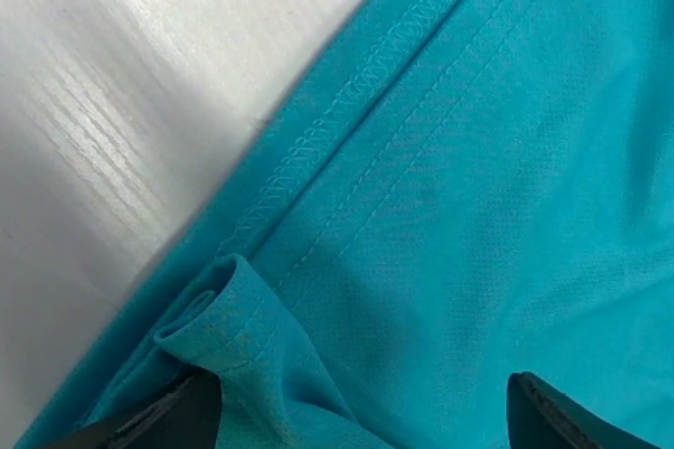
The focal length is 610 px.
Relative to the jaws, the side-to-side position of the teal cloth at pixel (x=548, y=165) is 55 millimeters to the right.
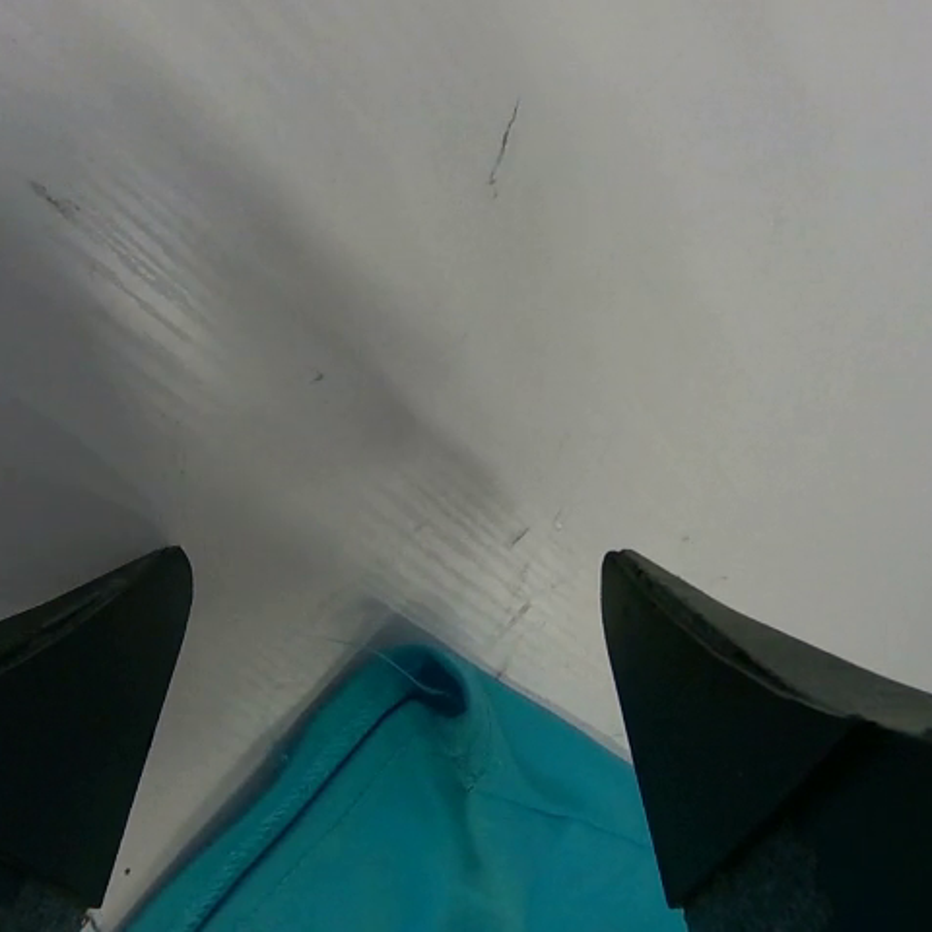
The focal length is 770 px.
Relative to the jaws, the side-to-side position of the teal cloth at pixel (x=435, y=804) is 10 millimeters to the right.
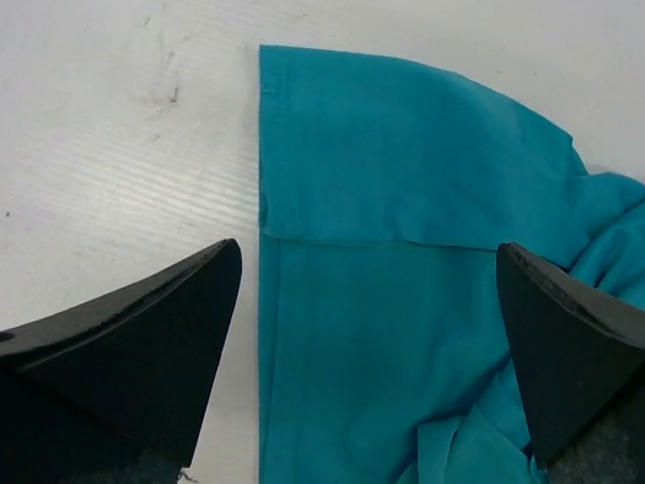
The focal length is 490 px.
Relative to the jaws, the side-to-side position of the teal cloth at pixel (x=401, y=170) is 12 millimeters to the right.
